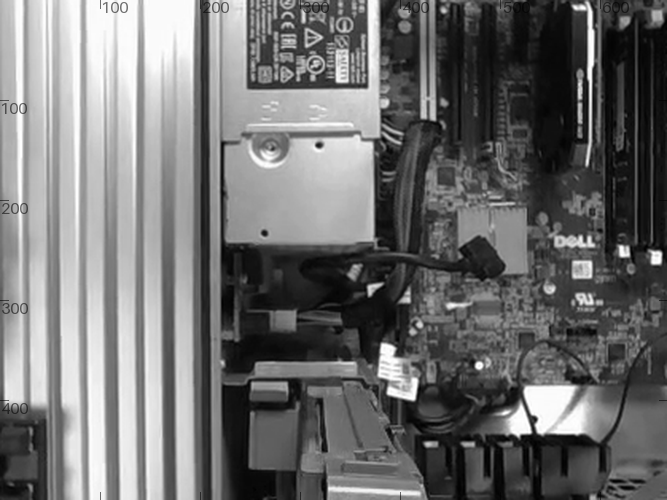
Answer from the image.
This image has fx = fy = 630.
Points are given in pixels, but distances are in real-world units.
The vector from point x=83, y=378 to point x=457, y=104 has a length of 31.4 cm.
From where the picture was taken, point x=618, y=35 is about 40.8 cm away.
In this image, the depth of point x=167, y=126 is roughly 43.7 cm.
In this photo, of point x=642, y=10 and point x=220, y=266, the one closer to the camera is point x=220, y=266.
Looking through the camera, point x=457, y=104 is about 41.3 cm away.
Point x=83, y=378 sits 42.6 cm from the camera.
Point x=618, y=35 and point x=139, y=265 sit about 34.6 cm from each other.
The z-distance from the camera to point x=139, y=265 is 43.2 cm.
